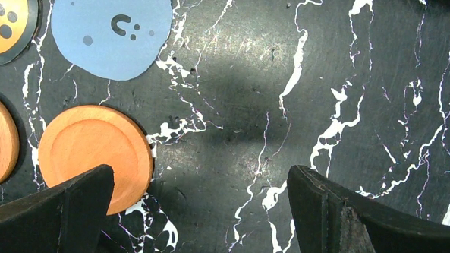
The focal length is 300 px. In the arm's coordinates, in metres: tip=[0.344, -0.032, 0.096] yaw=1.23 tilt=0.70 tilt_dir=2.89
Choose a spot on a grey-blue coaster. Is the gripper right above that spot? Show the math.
Grey-blue coaster: pixel (111, 14)
Going straight down, the gripper lands at: (210, 138)
Offset right in the image ≈ -0.070 m
Offset up in the image ≈ 0.091 m
Image right, in the arm's axes = (cos(yaw), sin(yaw)) = (cos(1.23), sin(1.23)) = (0.334, 0.942)
Image up, in the arm's axes = (-sin(yaw), cos(yaw)) = (-0.942, 0.334)
Move = offset right × image right + offset up × image up = -0.070 × (0.334, 0.942) + 0.091 × (-0.942, 0.334) = (-0.109, -0.036) m
Goal = tip + move = (0.344, -0.032) + (-0.109, -0.036) = (0.235, -0.068) m
Length of the move = √((-0.109)² + (-0.036)²) = 0.115 m
Lined up (within 0.02 m)? 0.115 ≥ 0.02, so no
